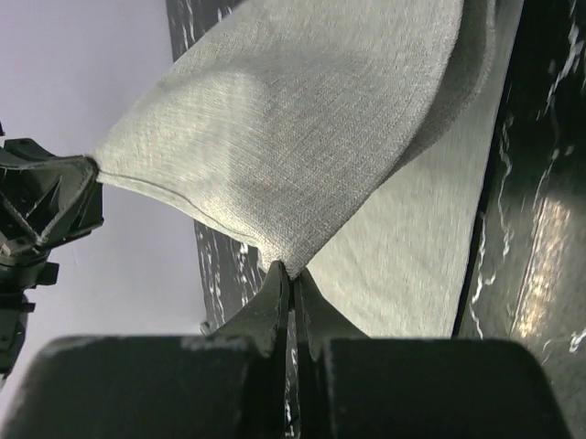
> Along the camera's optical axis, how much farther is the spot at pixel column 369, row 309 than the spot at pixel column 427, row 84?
0.130 m
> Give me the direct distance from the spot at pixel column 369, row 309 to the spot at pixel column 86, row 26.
0.614 m
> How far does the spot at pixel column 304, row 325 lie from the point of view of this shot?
0.084 m
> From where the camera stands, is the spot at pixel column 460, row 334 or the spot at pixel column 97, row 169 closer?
The spot at pixel column 460, row 334
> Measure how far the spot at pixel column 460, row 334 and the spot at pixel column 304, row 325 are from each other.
0.172 m
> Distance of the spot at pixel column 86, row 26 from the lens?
0.564 m
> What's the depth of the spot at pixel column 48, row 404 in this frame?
0.030 m
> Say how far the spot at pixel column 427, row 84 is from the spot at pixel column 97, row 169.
0.234 m
